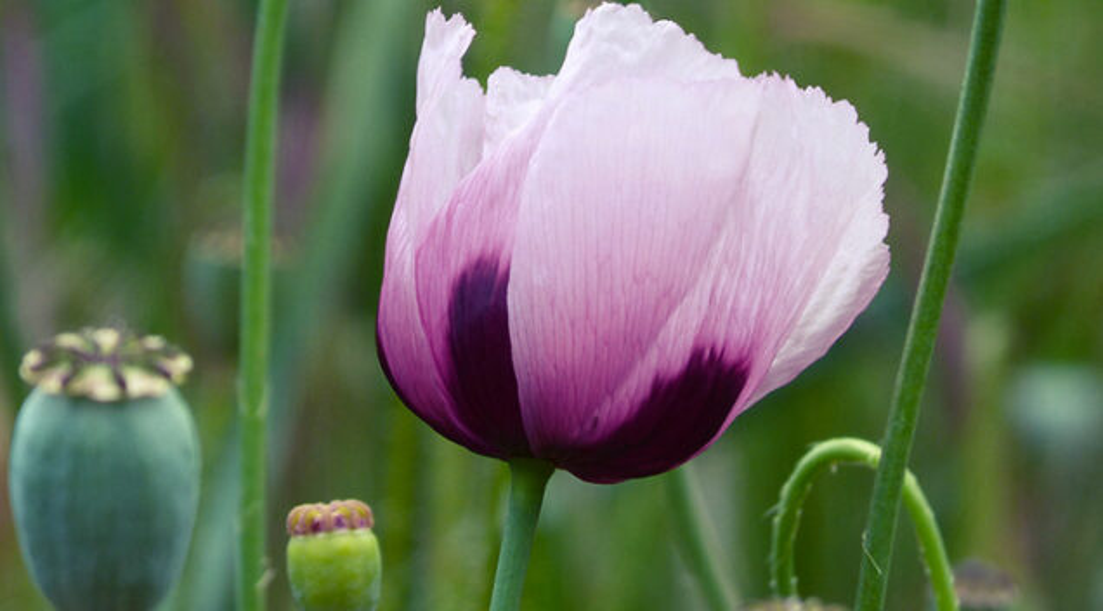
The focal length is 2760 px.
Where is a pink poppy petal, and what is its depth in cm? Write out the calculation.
Pixel: (417, 209)
Edge pixels: (410, 407), (451, 18)
Size in pixels = sqrt((451 - 410)^2 + (407 - 18)^2) = 391 px
Physical size: about 4.7 cm
Distance = focal length * physical size / size in pixels = 2760 * 4.7 / 391 = 33.2 cm
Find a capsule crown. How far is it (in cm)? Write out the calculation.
Pixel: (106, 365)
Edge pixels: (21, 365), (191, 365)
Size in pixels = 191 - 21 = 170 px
Physical size: about 2.2 cm
Distance = focal length * physical size / size in pixels = 2760 * 2.2 / 170 = 35.7 cm
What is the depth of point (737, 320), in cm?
32.2
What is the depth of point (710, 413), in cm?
32.7
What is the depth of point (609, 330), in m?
0.317
